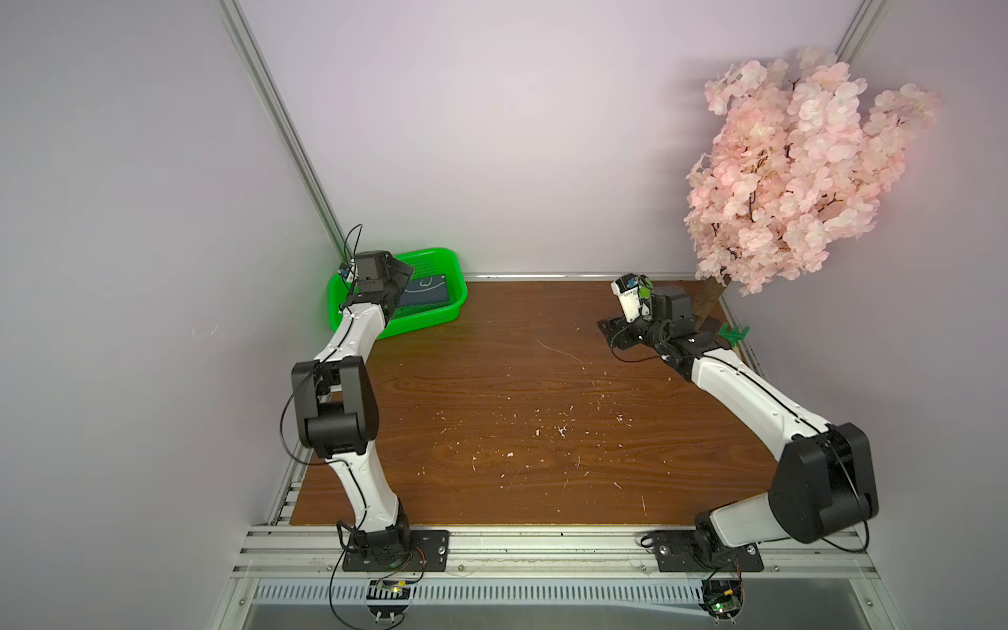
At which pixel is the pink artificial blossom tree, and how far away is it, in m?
(769, 190), 0.689 m
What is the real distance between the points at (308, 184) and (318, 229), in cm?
13.9
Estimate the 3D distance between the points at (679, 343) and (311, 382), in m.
0.555
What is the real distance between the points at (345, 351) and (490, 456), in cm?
46.3
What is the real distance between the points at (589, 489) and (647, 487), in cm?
12.5
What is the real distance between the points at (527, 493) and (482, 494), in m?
0.099
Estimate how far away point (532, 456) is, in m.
0.875
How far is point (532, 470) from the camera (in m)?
0.852
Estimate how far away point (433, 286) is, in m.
1.141
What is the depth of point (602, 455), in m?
0.870
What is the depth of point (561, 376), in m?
1.003
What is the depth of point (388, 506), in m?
0.643
